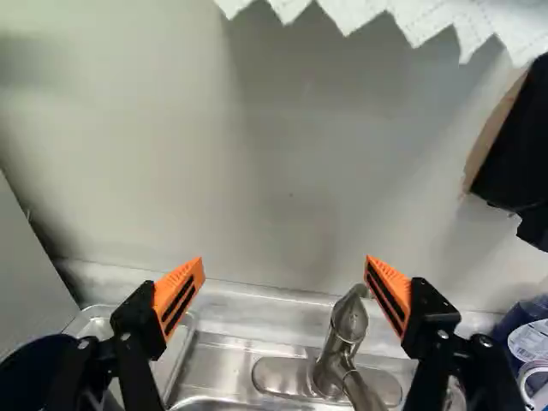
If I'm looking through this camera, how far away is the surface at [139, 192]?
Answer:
330 mm
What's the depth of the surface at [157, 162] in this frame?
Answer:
301 mm
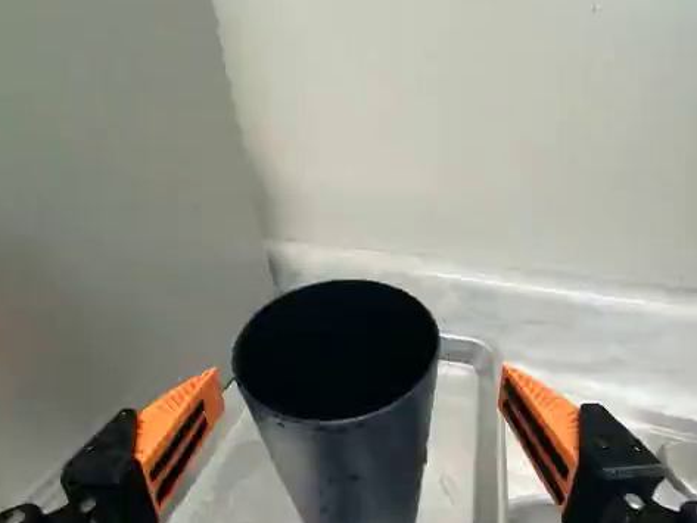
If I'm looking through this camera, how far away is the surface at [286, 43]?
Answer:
319 mm
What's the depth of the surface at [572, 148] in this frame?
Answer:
274 mm
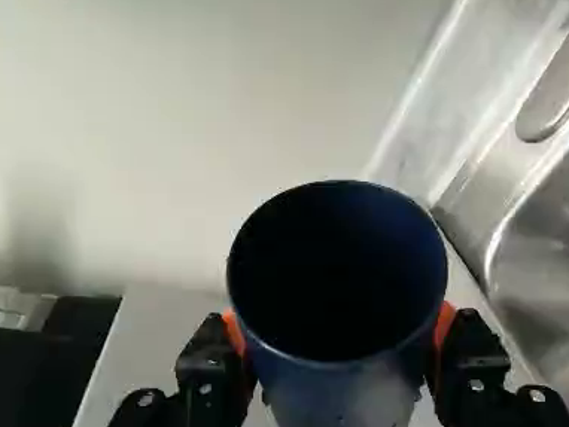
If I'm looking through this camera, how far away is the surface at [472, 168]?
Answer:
386 mm
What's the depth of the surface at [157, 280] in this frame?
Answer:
567 mm
